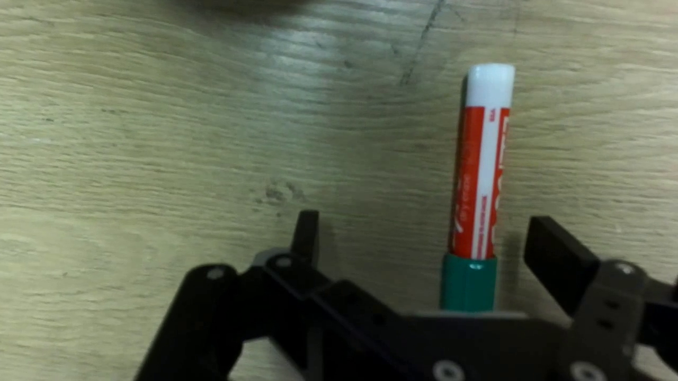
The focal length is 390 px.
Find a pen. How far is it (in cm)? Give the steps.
Pixel: (479, 175)
Endpoints: (454, 185), (500, 189)
Size in the image = √((500 - 454)² + (189 - 185)²) = 46 px
Physical size ≈ 1.9 cm
Depth = focal length × physical size / size in the image = 390 × 1.9 / 46 = 16.1 cm
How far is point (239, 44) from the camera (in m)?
0.17
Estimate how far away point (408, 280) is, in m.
0.17
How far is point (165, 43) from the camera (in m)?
0.17
